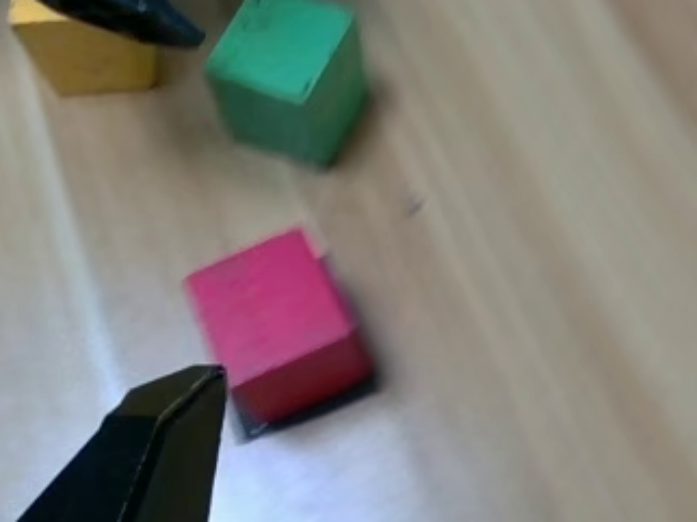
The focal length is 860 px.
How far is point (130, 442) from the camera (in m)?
0.099
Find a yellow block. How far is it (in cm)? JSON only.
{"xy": [83, 59], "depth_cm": 31.1}
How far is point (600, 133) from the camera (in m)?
0.306
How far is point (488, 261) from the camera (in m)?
0.291
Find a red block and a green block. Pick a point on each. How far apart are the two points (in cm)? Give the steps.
Red block: at (273, 315), depth ≈ 25.0 cm
Green block: at (284, 70), depth ≈ 28.0 cm
Difference in the image plane ≈ 8.2 cm
Depth difference = 28.0 − 25.0 = 3.0 cm
Straight-line distance = √(difference in the image plane² + depth difference²) = √(8.2² + 3.0²) = 8.7 cm
